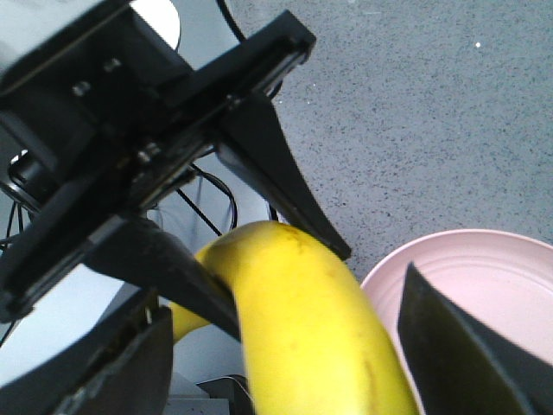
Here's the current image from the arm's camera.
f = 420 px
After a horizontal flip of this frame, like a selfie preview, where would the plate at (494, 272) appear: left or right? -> Left.
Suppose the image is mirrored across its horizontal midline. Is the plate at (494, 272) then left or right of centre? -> Right.
